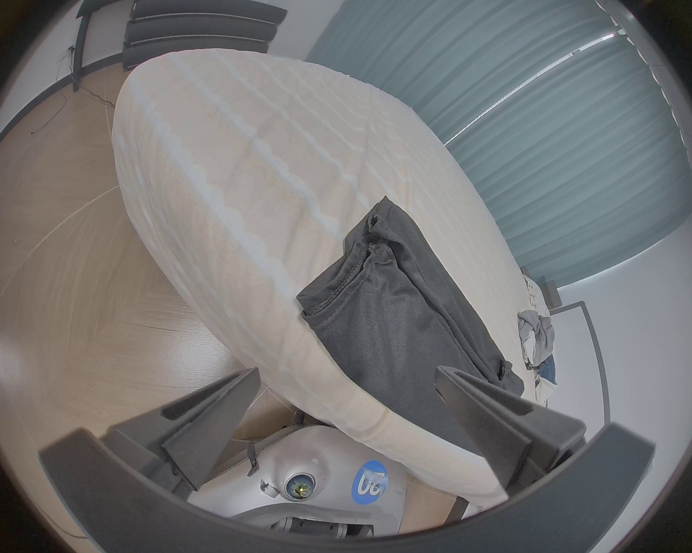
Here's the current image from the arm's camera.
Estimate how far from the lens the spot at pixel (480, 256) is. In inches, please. The spot at pixel (480, 256) sits about 18.7 inches away.
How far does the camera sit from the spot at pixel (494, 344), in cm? 33.6 centimetres.
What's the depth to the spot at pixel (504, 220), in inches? Its depth is about 50.0 inches.
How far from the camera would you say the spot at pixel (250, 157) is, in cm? The camera is 15.8 centimetres from the spot at pixel (250, 157).
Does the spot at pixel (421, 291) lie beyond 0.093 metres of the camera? yep
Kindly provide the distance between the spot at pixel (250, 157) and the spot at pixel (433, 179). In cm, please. It comes to 46.6 centimetres.
